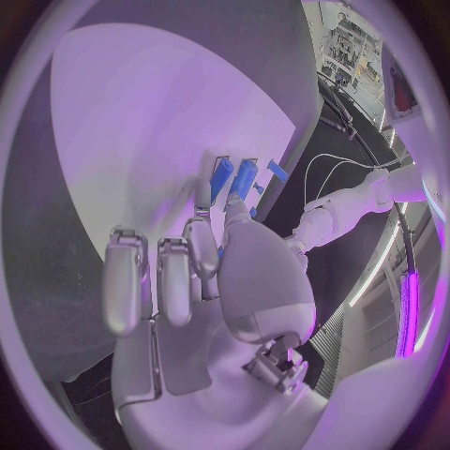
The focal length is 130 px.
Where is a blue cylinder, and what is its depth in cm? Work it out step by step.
Location: (243, 182)
Edge pixels: (236, 175), (253, 182)
Apparent size = √((253 − 236)² + (182 − 175)²) = 18 px
Actual size ≈ 2.2 cm
Distance from the camera = focal length × actual size / apparent size = 130 × 2.2 / 18 = 15.9 cm
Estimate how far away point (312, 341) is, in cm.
84.4
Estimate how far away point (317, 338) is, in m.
0.82
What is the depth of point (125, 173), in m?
0.07
